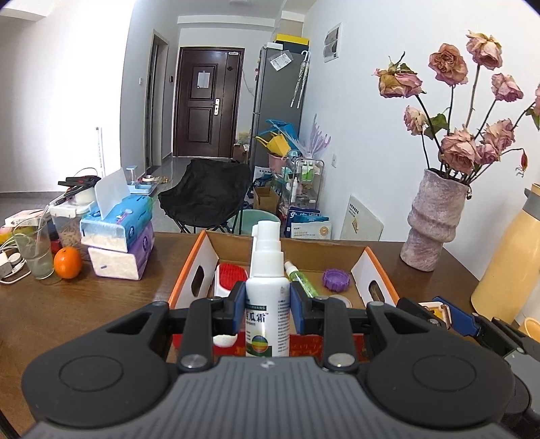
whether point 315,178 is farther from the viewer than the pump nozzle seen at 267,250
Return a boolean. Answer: true
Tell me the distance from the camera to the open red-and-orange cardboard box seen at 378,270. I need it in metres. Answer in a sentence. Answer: Measured from the camera, the open red-and-orange cardboard box seen at 378,270 is 0.42 m away.
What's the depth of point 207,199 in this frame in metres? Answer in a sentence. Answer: Point 207,199 lies at roughly 1.68 m from the camera.
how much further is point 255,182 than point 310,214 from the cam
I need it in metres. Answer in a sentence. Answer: How much farther point 255,182 is than point 310,214 from the camera: 0.78 m.
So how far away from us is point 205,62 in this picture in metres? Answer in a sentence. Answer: Measured from the camera, point 205,62 is 3.74 m away.
